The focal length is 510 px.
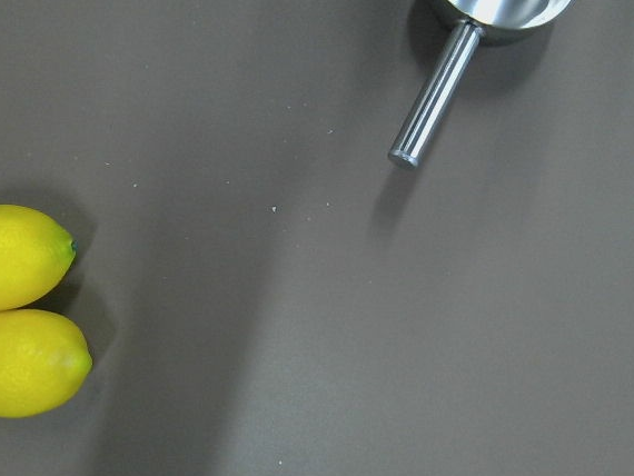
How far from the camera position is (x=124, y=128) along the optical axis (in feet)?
1.18

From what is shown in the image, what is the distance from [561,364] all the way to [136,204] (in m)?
0.32

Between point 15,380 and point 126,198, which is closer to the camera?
point 15,380

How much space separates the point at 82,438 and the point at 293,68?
0.30m

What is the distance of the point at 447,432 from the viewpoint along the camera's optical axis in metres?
0.35

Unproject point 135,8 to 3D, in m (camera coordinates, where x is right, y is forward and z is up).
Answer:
(-0.126, 0.360, 0.160)

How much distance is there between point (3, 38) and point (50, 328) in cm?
20.8

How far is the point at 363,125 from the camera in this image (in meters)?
0.35

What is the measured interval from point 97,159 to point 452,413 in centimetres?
30.3

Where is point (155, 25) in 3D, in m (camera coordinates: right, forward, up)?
(-0.112, 0.360, 0.148)

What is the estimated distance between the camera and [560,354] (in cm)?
35.1

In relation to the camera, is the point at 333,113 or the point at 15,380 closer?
the point at 15,380

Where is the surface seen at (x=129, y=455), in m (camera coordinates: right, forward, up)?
(-0.131, 0.362, -0.152)

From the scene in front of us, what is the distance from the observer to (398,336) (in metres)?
0.35

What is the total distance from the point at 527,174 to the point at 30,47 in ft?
1.17

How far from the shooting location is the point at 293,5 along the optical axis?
14.02 inches

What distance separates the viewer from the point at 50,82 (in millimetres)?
363

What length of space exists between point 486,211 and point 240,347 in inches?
7.66

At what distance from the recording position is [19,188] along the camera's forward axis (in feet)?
1.19

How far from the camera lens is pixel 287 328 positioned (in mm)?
358
